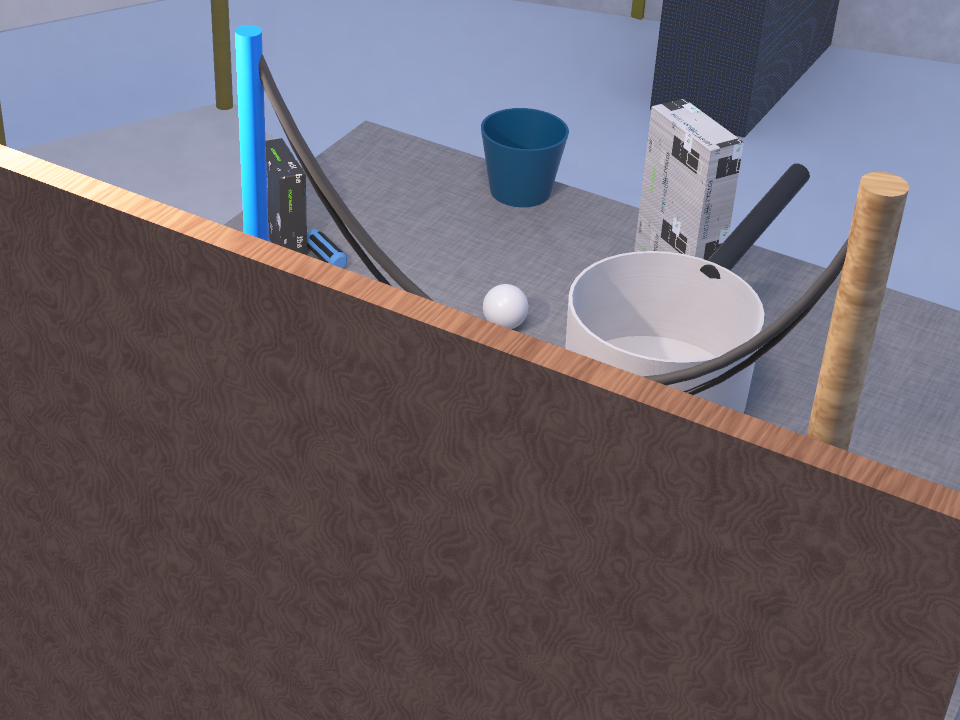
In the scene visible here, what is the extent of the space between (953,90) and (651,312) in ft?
8.66

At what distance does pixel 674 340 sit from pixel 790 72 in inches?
96.02

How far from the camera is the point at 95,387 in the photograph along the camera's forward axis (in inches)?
41.90

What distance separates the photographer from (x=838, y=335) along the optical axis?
1044 millimetres

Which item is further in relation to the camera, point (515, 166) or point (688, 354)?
point (515, 166)

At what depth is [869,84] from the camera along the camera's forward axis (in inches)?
154.96

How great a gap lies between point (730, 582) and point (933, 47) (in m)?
3.42

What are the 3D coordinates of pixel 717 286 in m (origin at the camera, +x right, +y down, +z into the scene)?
(0.215, -0.067, 1.504)

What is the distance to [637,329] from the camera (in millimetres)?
1555

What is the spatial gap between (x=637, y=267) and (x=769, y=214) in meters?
0.14

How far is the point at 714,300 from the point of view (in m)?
1.51

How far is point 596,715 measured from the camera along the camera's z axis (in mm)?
983

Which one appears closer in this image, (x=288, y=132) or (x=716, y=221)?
(x=288, y=132)

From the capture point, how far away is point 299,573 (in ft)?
3.47

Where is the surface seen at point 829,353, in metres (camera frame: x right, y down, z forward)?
(0.222, -0.004, 1.057)

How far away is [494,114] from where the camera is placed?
1.75m

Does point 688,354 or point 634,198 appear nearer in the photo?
point 688,354
